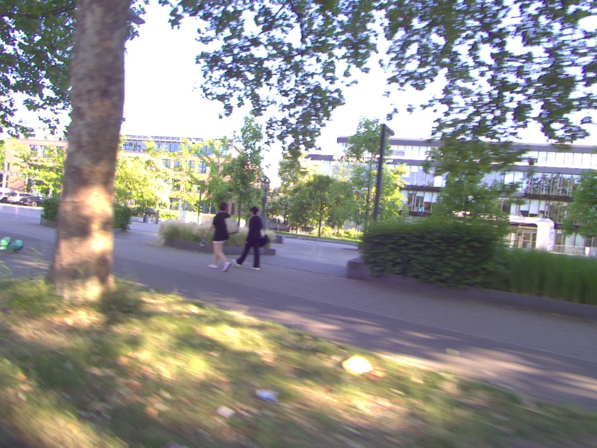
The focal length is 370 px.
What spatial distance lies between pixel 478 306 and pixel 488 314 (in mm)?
665

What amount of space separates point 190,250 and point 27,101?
21.1ft

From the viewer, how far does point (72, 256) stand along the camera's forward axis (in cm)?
422

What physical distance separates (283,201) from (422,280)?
28247mm

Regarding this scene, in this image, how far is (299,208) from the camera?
104ft

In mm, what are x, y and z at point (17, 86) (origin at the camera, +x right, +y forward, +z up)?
(-7072, 9515, 3311)

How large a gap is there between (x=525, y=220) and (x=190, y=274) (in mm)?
45117

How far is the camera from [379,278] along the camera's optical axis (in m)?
9.17

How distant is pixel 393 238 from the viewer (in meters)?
8.96

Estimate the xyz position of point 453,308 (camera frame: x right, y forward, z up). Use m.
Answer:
(2.95, 6.90, -1.55)

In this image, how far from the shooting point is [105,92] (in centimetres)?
428

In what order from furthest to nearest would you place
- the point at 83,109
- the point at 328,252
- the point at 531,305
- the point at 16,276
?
the point at 328,252, the point at 531,305, the point at 16,276, the point at 83,109

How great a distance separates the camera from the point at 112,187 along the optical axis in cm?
447

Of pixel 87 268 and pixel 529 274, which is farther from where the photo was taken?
pixel 529 274

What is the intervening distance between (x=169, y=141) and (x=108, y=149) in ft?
256

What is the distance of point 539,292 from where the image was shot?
7.49 metres

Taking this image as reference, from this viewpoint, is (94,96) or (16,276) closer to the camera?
(94,96)

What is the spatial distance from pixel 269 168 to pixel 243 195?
2354mm

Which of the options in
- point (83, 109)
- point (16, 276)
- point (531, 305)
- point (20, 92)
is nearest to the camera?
point (83, 109)

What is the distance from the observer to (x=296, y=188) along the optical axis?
108ft

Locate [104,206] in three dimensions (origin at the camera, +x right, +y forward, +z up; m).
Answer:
(-2.27, 4.36, 0.20)

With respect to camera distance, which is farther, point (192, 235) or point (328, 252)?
point (328, 252)

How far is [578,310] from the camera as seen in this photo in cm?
700
